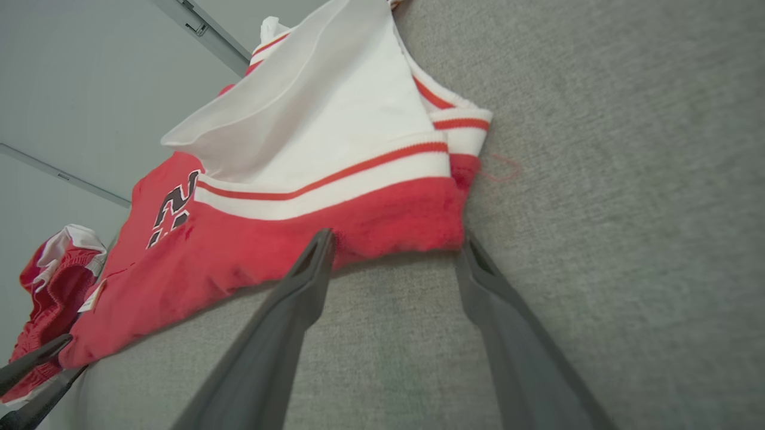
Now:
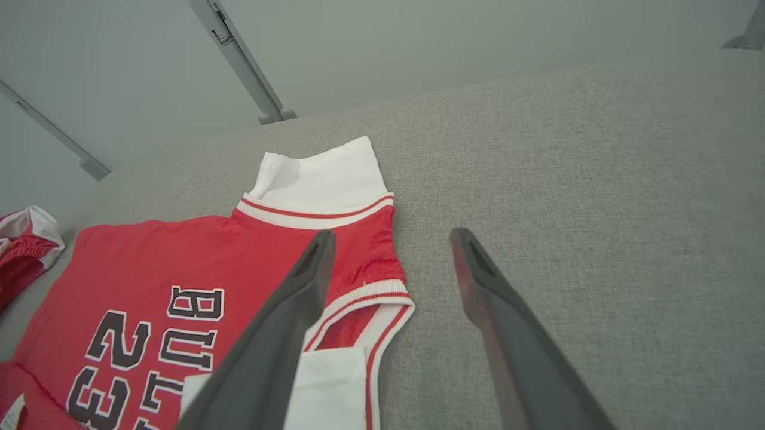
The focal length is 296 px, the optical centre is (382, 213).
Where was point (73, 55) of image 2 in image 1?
[82, 108]
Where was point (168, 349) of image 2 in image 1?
hidden
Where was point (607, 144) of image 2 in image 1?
out of view
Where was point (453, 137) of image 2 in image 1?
out of view
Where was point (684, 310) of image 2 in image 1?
out of view
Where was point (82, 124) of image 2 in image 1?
[117, 175]
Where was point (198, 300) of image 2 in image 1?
hidden
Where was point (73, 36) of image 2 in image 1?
[74, 89]
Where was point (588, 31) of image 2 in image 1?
out of view
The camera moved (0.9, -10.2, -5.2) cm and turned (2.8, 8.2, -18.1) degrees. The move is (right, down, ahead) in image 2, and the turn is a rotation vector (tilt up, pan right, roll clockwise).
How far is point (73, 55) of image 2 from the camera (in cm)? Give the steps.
Match in image 1: (82, 108)
Lens distortion: too large to triangulate
Depth by eye ≈ 75.1 cm
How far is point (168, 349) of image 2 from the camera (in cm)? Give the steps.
Match in image 1: hidden, so can't triangulate
Depth by eye ≈ 21.6 cm
